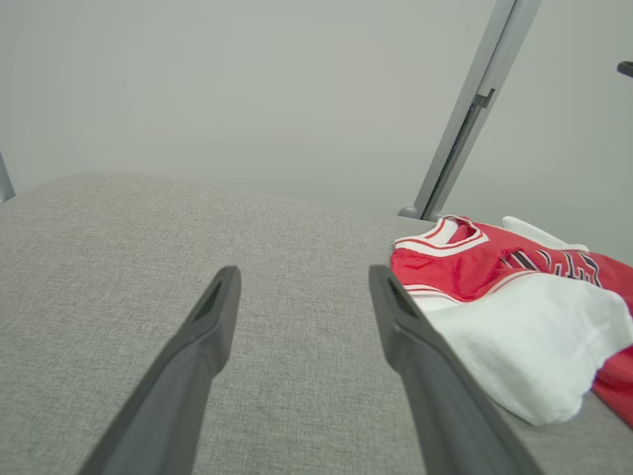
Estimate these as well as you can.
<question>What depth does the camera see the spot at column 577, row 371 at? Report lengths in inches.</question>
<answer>6.9 inches</answer>
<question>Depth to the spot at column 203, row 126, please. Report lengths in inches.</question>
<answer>26.0 inches</answer>
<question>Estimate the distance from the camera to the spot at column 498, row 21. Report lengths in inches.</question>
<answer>21.6 inches</answer>
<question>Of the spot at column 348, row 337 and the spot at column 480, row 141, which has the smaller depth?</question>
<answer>The spot at column 348, row 337</answer>
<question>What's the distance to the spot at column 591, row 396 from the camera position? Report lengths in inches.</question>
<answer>8.2 inches</answer>
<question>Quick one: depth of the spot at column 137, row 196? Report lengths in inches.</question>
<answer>13.3 inches</answer>
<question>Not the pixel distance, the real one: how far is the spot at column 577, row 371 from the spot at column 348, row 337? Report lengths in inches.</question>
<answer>5.2 inches</answer>
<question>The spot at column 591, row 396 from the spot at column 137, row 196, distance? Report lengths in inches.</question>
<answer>16.7 inches</answer>
